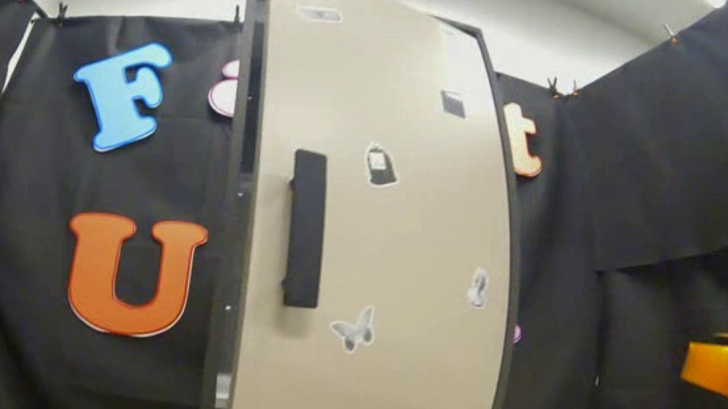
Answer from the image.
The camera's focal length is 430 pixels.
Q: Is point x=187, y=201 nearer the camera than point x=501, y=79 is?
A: Yes.
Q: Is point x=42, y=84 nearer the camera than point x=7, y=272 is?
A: No.
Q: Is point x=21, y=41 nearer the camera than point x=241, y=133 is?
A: No.
